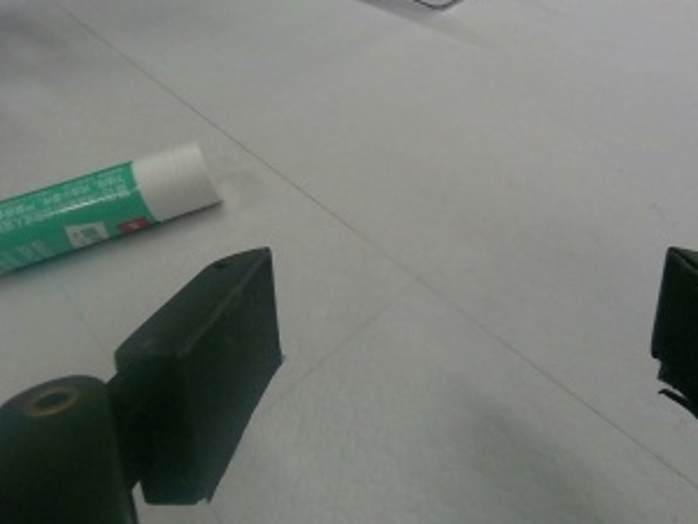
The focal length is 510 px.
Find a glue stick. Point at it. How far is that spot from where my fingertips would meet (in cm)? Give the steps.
Where the fingertips would meet: pixel (460, 278), depth ≈ 11.2 cm
Glue stick: pixel (15, 231), depth ≈ 17.8 cm
Forward = object depth - fingertip depth = 17.8 - 11.2 = 6.6 cm
Right of the fingertips ≈ -15.2 cm
Down from the fingertips ≈ -1.3 cm
Straight-line distance = sqrt(forward^2 + right^2 + down^2) = sqrt(6.6^2 + (-15.2)^2 + (-1.3)^2) = 16.6 cm
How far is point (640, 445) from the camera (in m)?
0.140
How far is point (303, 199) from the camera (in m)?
0.210
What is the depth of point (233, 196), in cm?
21.4
